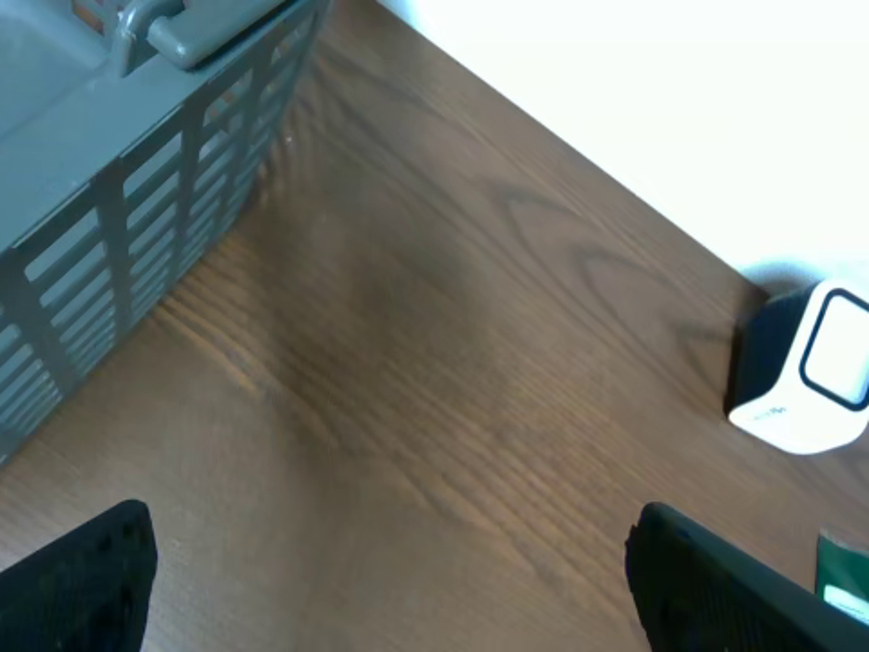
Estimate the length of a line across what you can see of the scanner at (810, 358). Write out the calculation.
Actual size ≈ 14.1 cm
Endpoints: (785, 449), (832, 282)
Apparent size = √((832 - 785)² + (449 - 282)²) = 173 px
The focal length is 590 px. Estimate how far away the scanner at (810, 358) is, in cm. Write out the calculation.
Distance = focal length × actual size / apparent size = 590 × 14.1 / 173 = 48.1 cm
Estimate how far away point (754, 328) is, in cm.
51.4
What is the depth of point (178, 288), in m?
0.384
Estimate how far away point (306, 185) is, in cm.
44.0
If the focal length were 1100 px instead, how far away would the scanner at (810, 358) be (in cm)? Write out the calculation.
Distance = focal length × actual size / apparent size = 1100 × 14.1 / 173 = 89.7 cm
